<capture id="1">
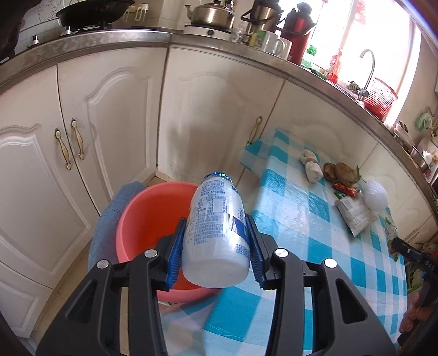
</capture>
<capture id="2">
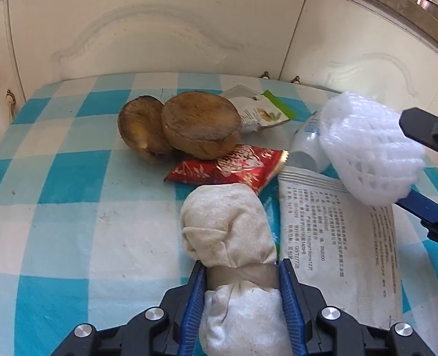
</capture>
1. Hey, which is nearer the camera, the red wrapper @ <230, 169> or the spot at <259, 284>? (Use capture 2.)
the spot at <259, 284>
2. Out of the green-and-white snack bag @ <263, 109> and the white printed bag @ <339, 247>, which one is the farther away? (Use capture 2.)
the green-and-white snack bag
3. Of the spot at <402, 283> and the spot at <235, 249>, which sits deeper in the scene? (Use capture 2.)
the spot at <402, 283>
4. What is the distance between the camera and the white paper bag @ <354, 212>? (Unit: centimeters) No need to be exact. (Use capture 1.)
26 centimetres
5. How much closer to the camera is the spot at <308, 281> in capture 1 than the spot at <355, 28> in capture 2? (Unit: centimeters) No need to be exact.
23 centimetres
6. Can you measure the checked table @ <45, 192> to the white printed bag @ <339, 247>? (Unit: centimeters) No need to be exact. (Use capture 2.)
21 centimetres
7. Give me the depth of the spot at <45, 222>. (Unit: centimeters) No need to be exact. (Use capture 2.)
14 centimetres
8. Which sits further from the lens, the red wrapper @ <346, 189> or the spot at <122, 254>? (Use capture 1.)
the red wrapper @ <346, 189>
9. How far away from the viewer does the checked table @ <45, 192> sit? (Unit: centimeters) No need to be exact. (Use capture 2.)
16 centimetres
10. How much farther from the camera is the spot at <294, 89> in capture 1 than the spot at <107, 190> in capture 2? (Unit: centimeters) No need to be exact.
25 centimetres
